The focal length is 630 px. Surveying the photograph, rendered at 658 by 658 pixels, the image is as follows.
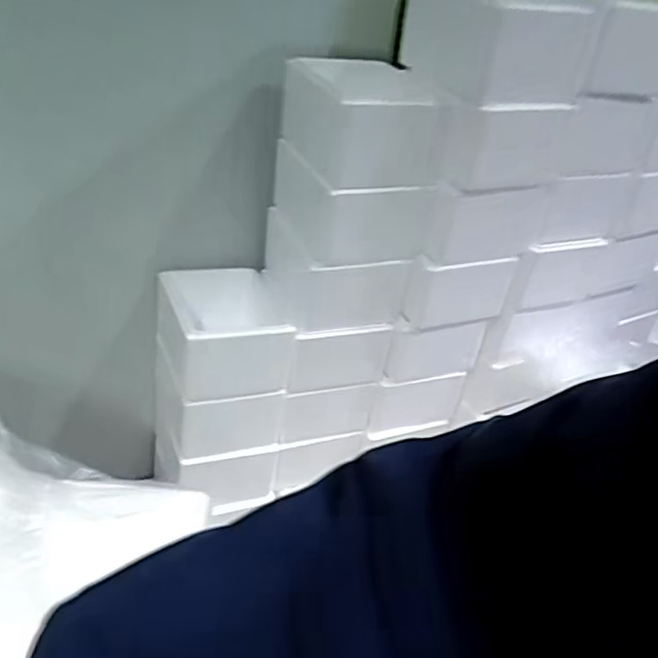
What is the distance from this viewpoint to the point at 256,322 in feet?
3.564

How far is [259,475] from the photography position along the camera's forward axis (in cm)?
111.2

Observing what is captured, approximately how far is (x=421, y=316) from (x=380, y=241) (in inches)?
6.25

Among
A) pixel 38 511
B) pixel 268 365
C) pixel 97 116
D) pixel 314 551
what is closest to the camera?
pixel 314 551

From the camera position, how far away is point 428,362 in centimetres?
109.9

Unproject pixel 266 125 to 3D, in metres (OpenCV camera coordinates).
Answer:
(-0.093, -0.304, 0.941)

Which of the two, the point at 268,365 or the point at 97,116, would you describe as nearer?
the point at 97,116

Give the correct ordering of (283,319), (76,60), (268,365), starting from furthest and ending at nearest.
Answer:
1. (283,319)
2. (268,365)
3. (76,60)

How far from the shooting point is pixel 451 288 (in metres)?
1.004

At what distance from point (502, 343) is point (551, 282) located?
0.439 ft

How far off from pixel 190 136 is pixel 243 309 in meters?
0.305

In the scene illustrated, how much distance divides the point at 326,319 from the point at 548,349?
41.1cm

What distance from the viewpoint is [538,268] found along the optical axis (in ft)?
3.390

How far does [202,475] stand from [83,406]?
308 millimetres

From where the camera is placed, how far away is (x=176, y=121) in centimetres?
87.5

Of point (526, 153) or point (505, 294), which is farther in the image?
point (505, 294)

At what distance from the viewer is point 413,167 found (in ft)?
2.913

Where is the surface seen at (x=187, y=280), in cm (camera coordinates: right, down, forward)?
(-23.7, -8.1, 105.0)

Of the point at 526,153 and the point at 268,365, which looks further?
the point at 268,365

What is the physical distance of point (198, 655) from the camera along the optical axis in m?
0.292

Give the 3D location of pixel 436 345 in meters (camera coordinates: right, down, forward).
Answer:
(0.184, 0.029, 1.077)

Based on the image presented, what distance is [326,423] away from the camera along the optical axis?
111.7 centimetres

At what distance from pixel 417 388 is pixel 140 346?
52.9 cm
